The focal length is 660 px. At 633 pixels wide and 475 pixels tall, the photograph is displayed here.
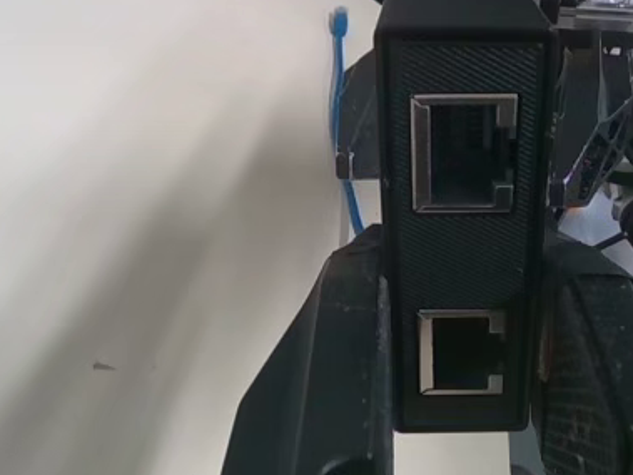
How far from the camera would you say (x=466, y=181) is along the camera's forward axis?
0.256 feet

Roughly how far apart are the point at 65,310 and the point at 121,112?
113 mm

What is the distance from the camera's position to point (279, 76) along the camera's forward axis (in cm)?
41.8

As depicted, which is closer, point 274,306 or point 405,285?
point 405,285

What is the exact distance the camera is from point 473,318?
0.277 feet

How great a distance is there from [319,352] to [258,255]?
0.225m

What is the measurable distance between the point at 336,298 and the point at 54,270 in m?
0.179

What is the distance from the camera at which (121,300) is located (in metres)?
0.242

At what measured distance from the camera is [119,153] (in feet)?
0.948

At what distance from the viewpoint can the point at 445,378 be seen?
3.51 inches

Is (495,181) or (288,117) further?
(288,117)

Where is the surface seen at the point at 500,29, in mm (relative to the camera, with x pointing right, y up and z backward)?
(21, 24, -73)

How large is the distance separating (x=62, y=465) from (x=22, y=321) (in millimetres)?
47

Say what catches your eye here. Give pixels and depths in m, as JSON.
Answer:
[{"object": "box", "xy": [470, 126], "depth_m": 0.076}]

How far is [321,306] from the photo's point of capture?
79 millimetres

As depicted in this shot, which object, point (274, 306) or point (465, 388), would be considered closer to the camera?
point (465, 388)

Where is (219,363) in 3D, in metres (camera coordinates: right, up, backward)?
(-0.034, -0.045, -0.247)

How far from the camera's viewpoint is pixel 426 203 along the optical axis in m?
0.080
